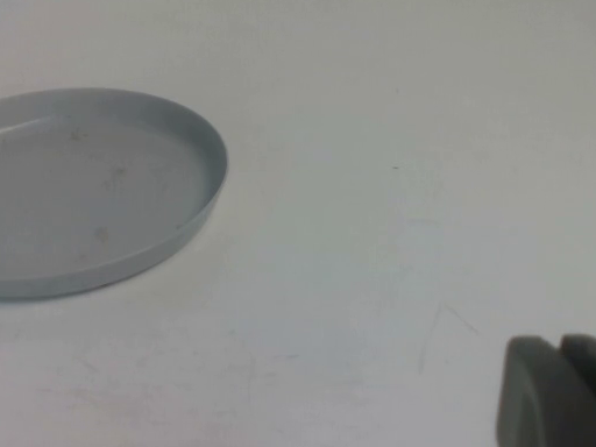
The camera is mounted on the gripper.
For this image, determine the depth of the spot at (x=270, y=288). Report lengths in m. about 0.315 metres
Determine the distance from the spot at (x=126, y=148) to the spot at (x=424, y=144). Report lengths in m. about 0.174 metres
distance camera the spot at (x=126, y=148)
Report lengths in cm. about 39.2 centimetres
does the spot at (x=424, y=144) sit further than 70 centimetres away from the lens nope
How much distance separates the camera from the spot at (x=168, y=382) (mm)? about 269 millimetres
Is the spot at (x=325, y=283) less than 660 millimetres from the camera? yep
